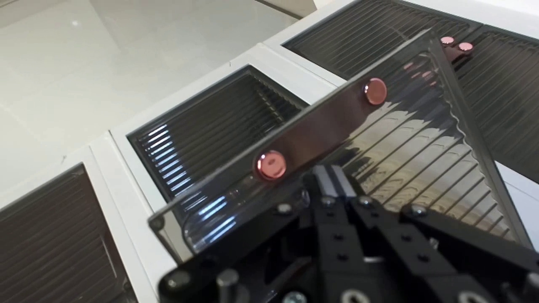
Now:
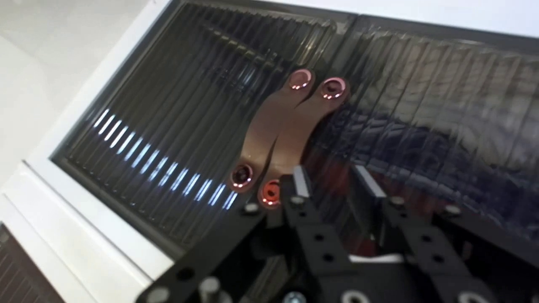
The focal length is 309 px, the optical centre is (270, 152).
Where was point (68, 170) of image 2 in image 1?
[135, 148]
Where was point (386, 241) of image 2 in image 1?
on the gripper
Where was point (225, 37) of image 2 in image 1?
[268, 103]
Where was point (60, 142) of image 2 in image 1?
[137, 128]
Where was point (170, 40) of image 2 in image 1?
[232, 91]
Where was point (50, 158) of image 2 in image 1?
[127, 136]
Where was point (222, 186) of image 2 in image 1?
[225, 194]
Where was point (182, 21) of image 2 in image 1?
[245, 82]
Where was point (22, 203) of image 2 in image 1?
[99, 157]
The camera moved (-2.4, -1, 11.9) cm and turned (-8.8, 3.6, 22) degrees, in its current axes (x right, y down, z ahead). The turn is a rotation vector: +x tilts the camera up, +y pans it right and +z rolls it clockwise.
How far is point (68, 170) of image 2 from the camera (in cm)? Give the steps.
Match in image 1: (135, 148)
Lens distortion: small
Corrected for the turn = (135, 148) rotated by (8.8, -3.6, -22) degrees = (111, 157)
Parallax in x = 111 - 68 = 43 px
Pixels from centre = 111 - 270 = -159 px
Depth = (focal length × move right - pixels from centre × move ahead) / parallax = (309 × (-2.4) - (-159) × 11.9) / 43 = (-741.6 - (-1892.1)) / 43 = 1150.5 / 43 = 26.8 cm
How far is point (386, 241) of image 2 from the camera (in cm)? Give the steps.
Match in image 1: it moves with the camera, so can't triangulate
Estimated depth ≈ 13.0 cm
